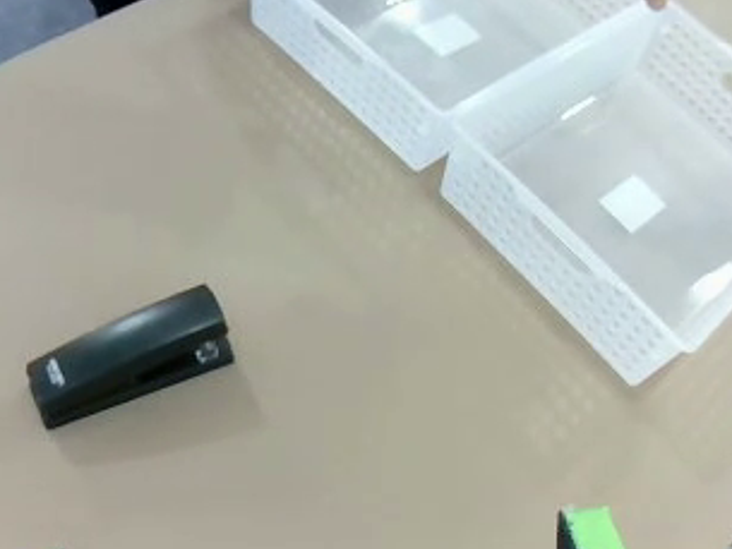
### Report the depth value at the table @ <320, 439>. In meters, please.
Approximately 0.505 meters.

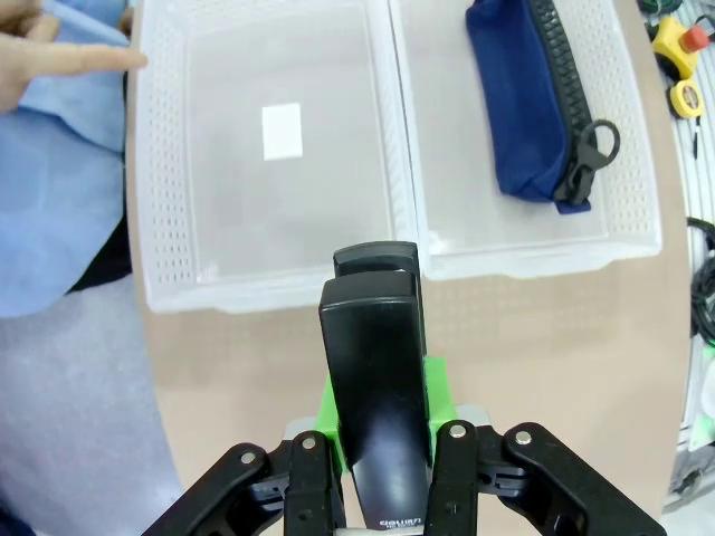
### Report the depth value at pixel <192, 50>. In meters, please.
Approximately 0.346 meters.

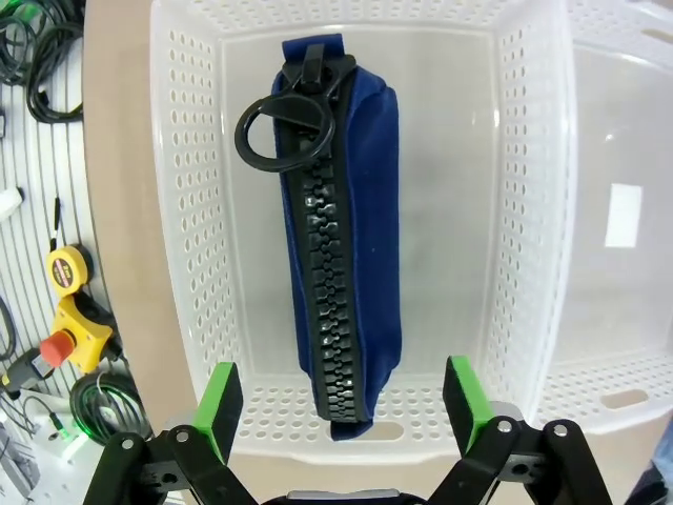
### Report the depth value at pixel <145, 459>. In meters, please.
Approximately 0.087 meters.

